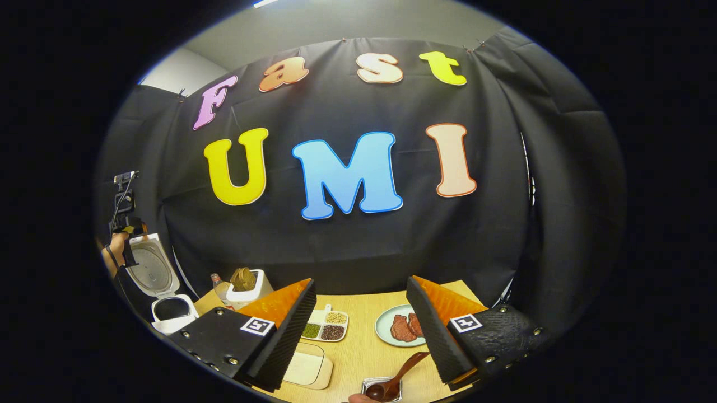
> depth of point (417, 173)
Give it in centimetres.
59.2 centimetres
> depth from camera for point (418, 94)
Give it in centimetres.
55.4 centimetres
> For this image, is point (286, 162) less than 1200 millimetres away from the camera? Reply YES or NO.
YES
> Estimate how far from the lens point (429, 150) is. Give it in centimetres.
58.1 centimetres
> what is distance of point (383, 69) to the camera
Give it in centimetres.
54.5 centimetres
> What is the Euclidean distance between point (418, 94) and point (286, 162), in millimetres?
586 millimetres
